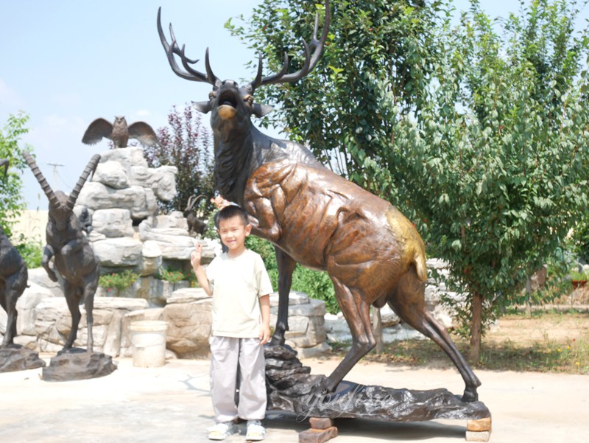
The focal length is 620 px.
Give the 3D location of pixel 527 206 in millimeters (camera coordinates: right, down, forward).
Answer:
(2661, -177, 7121)

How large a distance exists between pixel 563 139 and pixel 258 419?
4.84 meters

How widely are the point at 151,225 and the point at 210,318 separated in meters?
7.22

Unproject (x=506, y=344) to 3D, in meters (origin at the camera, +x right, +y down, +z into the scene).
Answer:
(3.13, 1.82, 9.21)

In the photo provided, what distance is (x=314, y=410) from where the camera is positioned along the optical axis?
13.8ft

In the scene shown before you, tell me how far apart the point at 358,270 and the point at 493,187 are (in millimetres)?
3560

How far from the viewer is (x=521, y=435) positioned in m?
4.29

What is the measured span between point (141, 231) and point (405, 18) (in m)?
8.53

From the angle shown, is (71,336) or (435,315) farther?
(435,315)

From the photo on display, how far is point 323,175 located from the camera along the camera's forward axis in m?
4.58

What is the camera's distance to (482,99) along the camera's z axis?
26.5 feet

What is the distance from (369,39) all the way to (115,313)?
16.5ft

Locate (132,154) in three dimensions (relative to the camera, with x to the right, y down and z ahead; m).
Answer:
(-4.09, -1.69, 15.70)

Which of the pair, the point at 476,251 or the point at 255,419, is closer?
the point at 255,419

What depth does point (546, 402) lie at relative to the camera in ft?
18.4

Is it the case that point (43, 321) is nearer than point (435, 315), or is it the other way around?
point (43, 321)

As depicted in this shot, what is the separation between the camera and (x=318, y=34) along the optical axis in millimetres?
8141

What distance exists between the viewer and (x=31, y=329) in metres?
9.03

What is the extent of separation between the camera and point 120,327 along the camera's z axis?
28.2ft

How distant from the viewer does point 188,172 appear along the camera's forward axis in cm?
2216

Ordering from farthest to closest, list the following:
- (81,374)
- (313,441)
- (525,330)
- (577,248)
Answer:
(577,248) → (525,330) → (81,374) → (313,441)

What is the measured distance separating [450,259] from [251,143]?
3.90m

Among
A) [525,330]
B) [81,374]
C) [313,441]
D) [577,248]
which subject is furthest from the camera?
[577,248]
